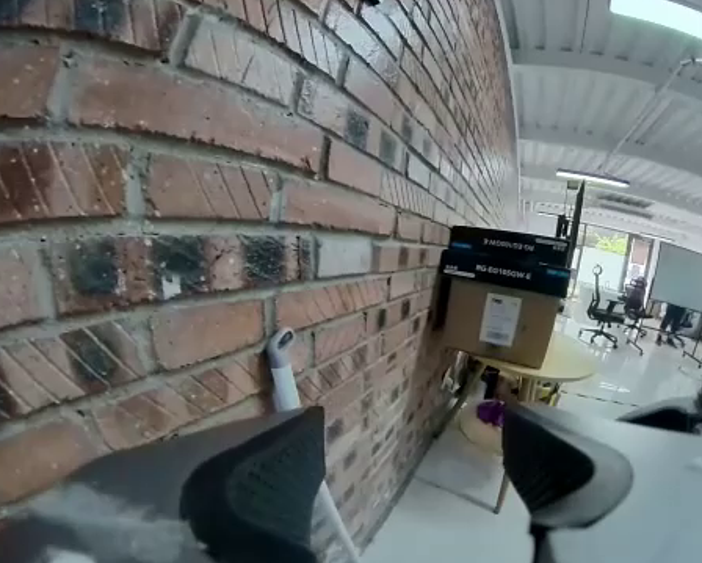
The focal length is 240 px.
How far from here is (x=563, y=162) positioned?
8.758ft

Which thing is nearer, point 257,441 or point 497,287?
point 257,441

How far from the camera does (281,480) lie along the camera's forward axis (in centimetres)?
7.5

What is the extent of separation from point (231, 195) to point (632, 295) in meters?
5.459

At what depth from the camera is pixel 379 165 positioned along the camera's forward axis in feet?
1.156

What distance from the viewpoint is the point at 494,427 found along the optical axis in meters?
0.799

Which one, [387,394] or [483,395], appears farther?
[483,395]

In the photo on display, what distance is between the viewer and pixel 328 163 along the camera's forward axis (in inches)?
10.89

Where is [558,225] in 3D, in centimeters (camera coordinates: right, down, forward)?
(177.0, -52.7, 153.2)

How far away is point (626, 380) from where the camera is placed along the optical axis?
53.50 inches

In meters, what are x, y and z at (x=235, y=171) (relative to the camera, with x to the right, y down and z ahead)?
(-0.104, -0.095, 0.200)

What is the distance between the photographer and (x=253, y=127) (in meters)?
0.199

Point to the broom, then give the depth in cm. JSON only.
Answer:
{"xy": [284, 375], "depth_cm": 25.7}

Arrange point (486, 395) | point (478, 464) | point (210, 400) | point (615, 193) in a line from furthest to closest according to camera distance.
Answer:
point (615, 193) → point (486, 395) → point (478, 464) → point (210, 400)

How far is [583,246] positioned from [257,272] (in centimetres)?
531.7

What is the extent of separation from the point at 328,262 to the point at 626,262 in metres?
5.510

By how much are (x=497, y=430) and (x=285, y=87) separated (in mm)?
1226

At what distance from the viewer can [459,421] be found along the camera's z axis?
0.896 meters
